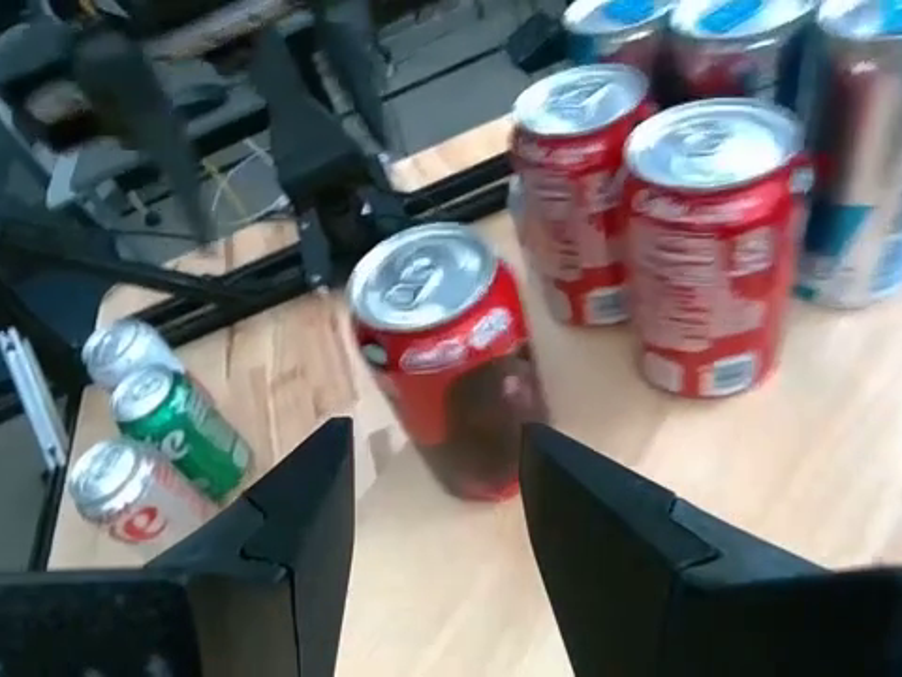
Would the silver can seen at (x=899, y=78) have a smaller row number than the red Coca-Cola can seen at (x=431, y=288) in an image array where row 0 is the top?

yes

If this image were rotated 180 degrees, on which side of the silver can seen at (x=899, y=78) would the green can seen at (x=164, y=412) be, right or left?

right

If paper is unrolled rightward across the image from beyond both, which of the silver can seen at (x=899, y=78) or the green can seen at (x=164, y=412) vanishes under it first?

the green can

